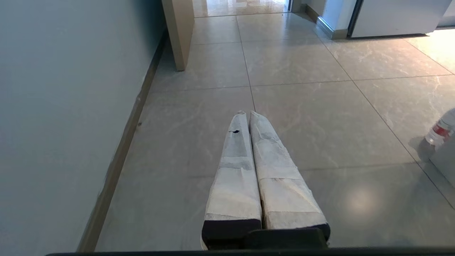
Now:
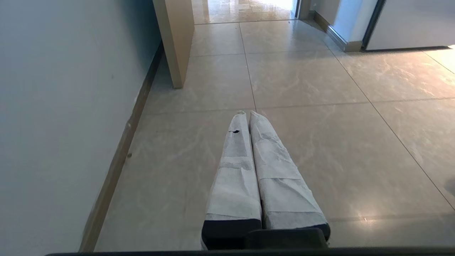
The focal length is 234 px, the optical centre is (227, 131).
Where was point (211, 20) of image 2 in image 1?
[209, 14]
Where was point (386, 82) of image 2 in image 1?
[367, 64]
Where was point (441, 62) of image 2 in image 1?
[418, 47]
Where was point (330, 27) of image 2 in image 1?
[319, 18]
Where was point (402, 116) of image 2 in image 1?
[379, 91]
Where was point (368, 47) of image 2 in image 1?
[353, 35]
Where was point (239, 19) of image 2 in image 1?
[235, 12]
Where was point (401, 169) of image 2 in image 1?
[374, 131]
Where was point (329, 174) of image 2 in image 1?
[312, 136]
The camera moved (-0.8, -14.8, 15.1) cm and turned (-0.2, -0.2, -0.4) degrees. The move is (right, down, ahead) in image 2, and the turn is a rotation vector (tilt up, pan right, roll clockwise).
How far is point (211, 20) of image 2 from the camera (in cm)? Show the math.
In image 1: (209, 14)
Lens distortion: small
With the camera's turn undone = (209, 14) rotated by (0.2, 0.2, 0.4) degrees = (211, 13)
Disparity in y = 13 - 20 = -7 px, too small to triangulate
Estimated depth ≈ 213.8 cm
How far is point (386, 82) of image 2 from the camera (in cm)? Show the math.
In image 1: (367, 64)
Lens distortion: small
With the camera's turn undone = (367, 64) rotated by (0.2, 0.2, 0.4) degrees = (369, 64)
Disparity in y = 64 - 82 = -18 px
Pixels from centre = 64 - 131 = -67 px
Depth = (focal length · move down - pixels from centre · move ahead) / disparity = (234 · (-14.8) - (-67) · 15.1) / (-18) = (-3463.2 - (-1011.7)) / (-18) = -2451.5 / (-18) = 136.2 cm
